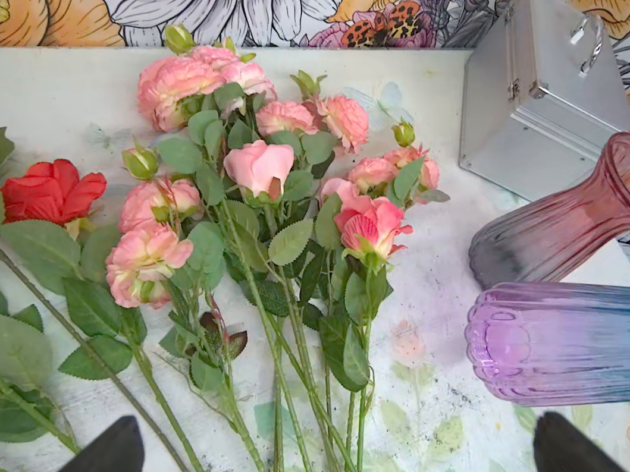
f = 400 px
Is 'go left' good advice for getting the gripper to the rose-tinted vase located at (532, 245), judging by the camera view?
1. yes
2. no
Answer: 2
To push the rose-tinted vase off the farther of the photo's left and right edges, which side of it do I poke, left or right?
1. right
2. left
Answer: 1
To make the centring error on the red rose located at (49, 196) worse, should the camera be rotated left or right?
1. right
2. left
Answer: 1
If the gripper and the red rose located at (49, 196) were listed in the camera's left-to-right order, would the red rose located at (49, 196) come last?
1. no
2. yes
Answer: 1
